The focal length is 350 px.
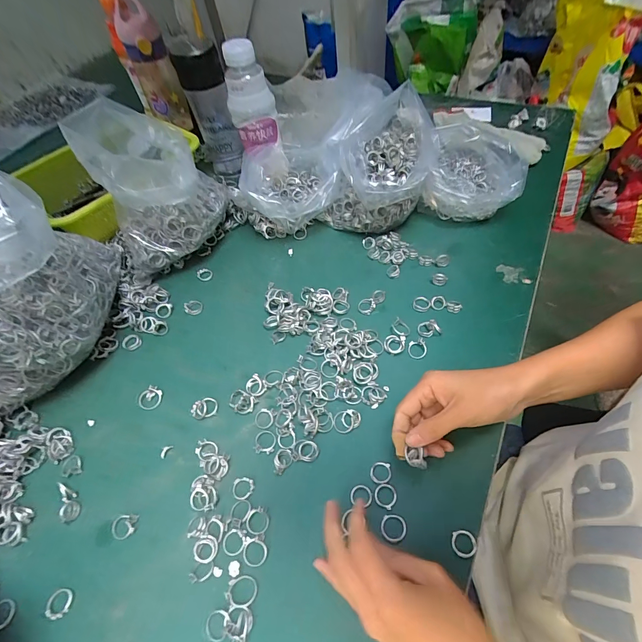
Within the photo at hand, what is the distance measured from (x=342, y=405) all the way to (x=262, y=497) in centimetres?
11.8

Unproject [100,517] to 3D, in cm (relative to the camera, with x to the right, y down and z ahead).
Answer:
(-20.9, 19.0, 33.4)

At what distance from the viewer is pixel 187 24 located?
217.0cm

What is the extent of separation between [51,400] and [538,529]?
50.8cm

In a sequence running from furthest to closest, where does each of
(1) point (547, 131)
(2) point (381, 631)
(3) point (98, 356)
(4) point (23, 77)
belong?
(4) point (23, 77) → (1) point (547, 131) → (3) point (98, 356) → (2) point (381, 631)

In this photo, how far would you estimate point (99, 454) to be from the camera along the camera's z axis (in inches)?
14.68

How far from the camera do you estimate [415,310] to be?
1.423ft

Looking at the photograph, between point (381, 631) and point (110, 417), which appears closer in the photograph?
point (381, 631)

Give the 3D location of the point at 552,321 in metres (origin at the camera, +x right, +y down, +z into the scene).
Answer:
(0.919, 0.005, 1.304)

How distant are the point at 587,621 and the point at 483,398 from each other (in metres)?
0.145

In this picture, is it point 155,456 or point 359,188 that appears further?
point 359,188

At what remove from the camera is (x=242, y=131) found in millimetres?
538

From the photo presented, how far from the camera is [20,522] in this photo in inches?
13.22

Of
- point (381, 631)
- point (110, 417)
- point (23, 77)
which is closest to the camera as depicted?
point (381, 631)

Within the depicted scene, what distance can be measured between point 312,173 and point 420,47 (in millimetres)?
1346

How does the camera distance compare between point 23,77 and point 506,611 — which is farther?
point 23,77

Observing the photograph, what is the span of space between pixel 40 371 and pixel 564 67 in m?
1.704

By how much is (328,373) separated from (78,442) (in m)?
0.278

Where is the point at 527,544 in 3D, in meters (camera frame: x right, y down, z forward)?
(0.161, 0.175, 0.247)

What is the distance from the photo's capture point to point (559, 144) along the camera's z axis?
60.1cm

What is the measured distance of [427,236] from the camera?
0.511 m

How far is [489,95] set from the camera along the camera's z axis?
4.870 ft

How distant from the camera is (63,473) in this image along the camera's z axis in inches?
14.24
